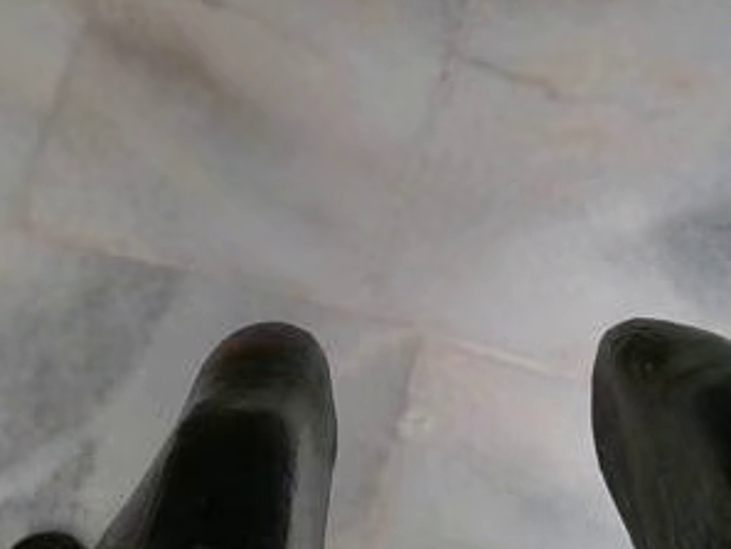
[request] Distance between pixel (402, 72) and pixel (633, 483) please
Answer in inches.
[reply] I get 25.0 in.
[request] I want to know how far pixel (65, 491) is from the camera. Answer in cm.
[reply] Around 69.2 cm.
